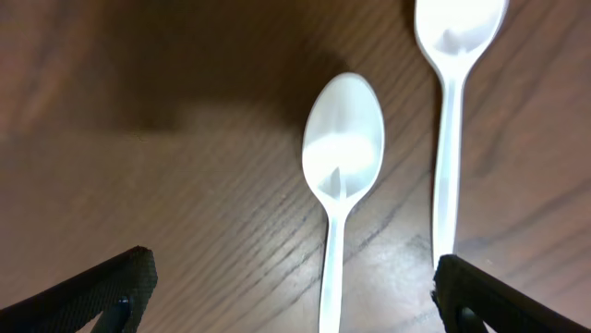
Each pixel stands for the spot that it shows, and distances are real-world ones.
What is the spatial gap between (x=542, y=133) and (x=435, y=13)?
0.263 ft

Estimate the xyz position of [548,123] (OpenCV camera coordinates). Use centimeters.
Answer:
(12.4, -2.0, 14.3)

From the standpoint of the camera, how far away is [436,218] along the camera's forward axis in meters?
0.154

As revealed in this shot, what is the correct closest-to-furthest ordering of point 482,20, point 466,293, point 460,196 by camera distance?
point 466,293 < point 482,20 < point 460,196

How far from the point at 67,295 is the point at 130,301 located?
2.6 centimetres

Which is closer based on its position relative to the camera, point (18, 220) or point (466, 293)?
point (466, 293)

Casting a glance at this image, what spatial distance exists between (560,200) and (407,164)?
0.083 meters

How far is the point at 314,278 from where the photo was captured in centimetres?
16.4

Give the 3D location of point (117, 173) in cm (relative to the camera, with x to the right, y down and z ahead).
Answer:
(-8.8, 0.4, 15.0)

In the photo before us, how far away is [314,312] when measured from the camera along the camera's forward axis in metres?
0.169

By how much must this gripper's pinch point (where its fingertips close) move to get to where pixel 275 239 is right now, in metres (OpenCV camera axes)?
(-0.009, 0.004, 0.064)

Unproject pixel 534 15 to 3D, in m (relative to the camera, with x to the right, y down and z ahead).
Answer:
(0.107, -0.067, 0.132)

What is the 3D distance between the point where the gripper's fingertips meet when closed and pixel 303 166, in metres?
0.064

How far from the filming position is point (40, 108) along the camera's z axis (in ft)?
0.467

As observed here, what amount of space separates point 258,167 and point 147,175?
5.6 cm

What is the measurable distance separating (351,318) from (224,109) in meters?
0.134

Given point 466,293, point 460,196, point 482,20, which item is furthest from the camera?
point 460,196

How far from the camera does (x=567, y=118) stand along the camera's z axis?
143 millimetres

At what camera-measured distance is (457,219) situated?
0.155 metres

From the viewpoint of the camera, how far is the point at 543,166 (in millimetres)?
148

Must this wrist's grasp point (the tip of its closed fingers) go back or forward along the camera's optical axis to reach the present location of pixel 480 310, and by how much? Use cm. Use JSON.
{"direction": "back", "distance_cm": 1.8}

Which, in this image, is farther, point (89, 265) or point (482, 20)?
point (89, 265)

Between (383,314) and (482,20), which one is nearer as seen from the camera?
(482,20)

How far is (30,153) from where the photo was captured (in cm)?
14.8

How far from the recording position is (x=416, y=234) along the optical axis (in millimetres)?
157

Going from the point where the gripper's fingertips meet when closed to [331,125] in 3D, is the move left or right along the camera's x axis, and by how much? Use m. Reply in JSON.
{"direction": "right", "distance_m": 0.018}

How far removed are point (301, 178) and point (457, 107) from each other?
0.082 metres
